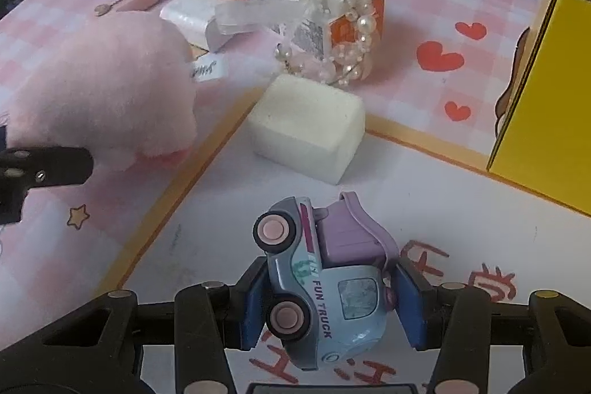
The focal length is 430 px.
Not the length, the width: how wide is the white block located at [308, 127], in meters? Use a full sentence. The physical width of the white block located at [308, 127] comes out to 0.058 m.
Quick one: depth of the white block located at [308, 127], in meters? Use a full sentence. The white block located at [308, 127] has a depth from the camera of 0.213 m.
